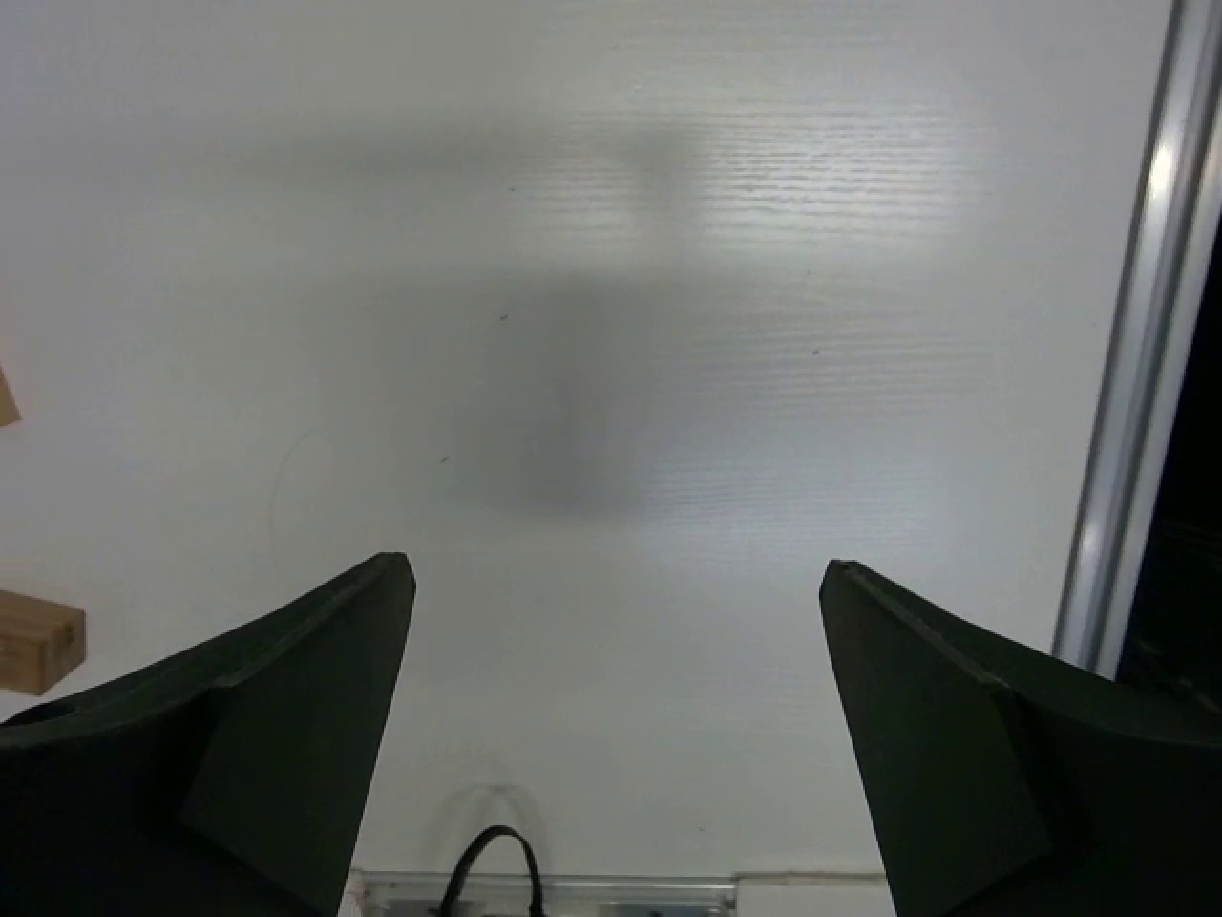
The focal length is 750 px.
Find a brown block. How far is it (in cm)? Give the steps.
Location: (41, 631)
Endpoints: (42, 600), (42, 692)
Apparent span = 692 - 600 = 92 px
Actual span ~ 4.2 cm
Distance = focal length * actual span / apparent span = 750 * 4.2 / 92 = 34.2 cm
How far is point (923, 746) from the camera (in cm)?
10.0
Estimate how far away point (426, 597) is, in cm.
34.5
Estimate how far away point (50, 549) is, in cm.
34.6
